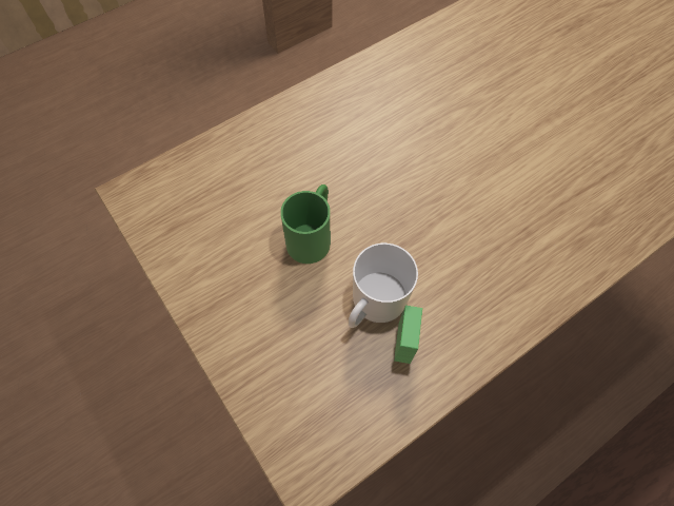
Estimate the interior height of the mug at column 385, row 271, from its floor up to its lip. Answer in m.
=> around 0.09m
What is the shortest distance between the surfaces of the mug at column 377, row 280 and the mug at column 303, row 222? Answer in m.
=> around 0.06m
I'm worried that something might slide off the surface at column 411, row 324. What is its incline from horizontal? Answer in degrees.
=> around 0 degrees
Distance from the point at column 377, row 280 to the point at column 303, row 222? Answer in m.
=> around 0.15m
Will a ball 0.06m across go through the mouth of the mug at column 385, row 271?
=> yes
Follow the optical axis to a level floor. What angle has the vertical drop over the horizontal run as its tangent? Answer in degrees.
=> around 64 degrees
